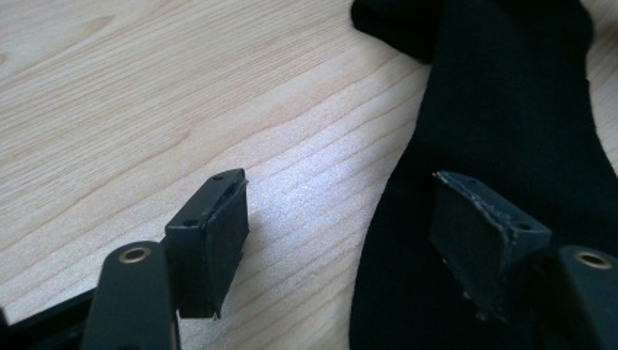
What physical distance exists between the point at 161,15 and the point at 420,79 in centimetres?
13.6

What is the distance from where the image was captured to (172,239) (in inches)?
2.52

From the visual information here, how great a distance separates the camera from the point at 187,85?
0.14 m

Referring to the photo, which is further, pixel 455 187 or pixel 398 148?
pixel 398 148

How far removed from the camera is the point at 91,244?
10.3cm

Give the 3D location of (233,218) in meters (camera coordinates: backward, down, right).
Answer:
(-0.082, 0.011, -0.019)

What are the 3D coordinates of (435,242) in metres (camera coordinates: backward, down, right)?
(-0.090, 0.019, 0.036)

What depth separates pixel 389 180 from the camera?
10.2 cm

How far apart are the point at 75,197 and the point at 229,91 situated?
7.1 cm

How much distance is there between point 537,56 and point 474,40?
1.91 inches

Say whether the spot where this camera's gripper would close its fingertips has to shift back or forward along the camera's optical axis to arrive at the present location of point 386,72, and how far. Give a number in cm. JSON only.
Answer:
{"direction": "forward", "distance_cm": 3.1}

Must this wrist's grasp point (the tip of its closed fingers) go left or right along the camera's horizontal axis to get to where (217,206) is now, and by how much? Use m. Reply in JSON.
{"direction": "left", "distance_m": 0.031}

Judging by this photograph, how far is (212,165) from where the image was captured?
11.9 cm

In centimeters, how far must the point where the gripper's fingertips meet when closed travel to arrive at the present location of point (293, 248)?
2.4

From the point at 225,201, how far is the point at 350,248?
4.5 centimetres

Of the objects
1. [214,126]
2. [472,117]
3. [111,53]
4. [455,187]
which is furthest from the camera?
[111,53]

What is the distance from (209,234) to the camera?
66mm

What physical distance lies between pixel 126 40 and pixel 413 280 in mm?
168

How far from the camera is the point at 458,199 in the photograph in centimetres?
8.1

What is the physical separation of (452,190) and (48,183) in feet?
0.45

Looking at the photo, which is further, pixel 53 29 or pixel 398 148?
pixel 53 29

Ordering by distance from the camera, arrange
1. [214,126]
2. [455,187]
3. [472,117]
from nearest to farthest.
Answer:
[455,187] → [472,117] → [214,126]

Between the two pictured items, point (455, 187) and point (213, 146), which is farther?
point (213, 146)

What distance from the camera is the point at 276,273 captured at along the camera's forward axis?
9.9cm

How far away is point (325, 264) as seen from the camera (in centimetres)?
10.1

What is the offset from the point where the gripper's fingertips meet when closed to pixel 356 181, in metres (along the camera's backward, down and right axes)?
(-0.003, -0.005, 0.008)

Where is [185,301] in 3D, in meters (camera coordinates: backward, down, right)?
(-0.065, 0.026, -0.026)
